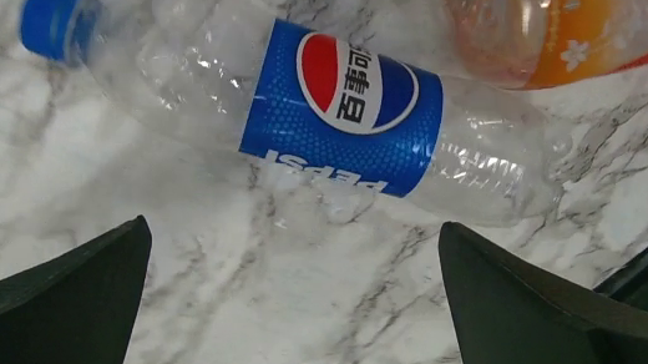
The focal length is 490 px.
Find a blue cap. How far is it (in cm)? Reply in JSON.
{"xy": [46, 16], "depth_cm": 18.9}
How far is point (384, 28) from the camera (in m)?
0.24
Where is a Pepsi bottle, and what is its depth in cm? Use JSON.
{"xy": [200, 60], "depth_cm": 23.3}
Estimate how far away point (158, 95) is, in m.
0.24
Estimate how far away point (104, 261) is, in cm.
11.6
